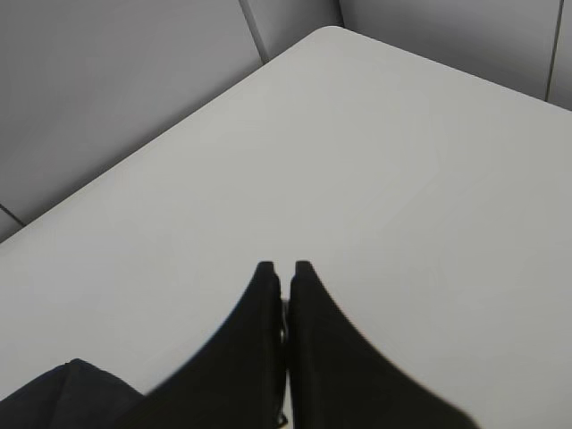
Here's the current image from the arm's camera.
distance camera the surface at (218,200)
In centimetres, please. 48.2 cm
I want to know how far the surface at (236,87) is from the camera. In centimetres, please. 61.1 cm
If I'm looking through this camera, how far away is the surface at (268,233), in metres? 0.435 m
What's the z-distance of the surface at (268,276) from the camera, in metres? 0.104 m
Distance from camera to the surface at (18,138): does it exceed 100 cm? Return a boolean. false
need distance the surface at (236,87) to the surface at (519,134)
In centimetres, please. 36.1 cm
